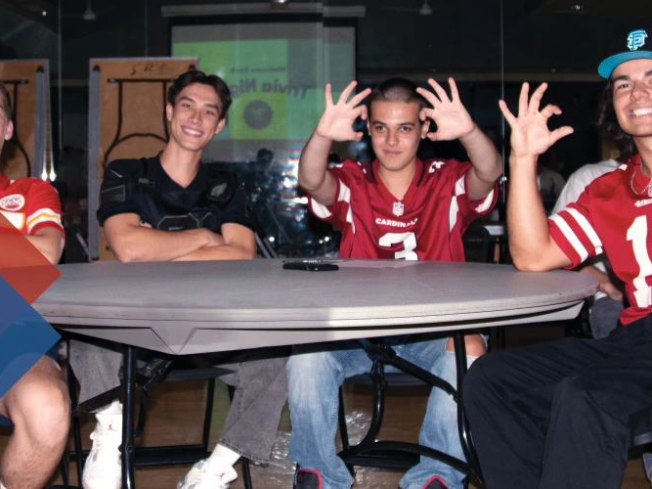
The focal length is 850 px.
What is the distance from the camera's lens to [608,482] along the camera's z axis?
4.53 ft

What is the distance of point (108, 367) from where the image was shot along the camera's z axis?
2241 millimetres

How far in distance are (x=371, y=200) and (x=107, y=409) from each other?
99cm

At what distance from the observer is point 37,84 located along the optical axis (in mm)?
5766

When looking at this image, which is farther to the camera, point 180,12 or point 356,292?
point 180,12

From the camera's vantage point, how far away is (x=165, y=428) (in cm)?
357

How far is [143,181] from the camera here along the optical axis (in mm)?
2705

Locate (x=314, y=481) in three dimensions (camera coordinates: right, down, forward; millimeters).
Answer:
(-27, 567, 2026)

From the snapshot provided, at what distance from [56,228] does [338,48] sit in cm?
441

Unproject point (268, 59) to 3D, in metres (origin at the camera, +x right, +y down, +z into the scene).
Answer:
(-0.43, -1.37, 6.30)

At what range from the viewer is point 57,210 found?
2.34 metres

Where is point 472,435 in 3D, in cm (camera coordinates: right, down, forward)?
(30, 39, 173)

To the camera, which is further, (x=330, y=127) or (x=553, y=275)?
(x=330, y=127)

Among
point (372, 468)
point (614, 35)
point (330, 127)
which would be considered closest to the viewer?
point (330, 127)

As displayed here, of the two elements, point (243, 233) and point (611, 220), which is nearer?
point (611, 220)

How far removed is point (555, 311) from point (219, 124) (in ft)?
5.22

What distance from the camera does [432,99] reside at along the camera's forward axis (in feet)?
7.43

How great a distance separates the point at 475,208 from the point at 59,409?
1.39 metres

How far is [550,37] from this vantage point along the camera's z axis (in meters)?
6.35

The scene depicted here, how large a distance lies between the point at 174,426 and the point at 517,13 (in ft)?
14.1

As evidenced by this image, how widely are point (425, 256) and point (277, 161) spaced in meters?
3.88

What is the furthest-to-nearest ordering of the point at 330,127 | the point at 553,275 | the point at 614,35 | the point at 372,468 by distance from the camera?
the point at 614,35
the point at 372,468
the point at 330,127
the point at 553,275

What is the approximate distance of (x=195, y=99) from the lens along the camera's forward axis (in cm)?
280
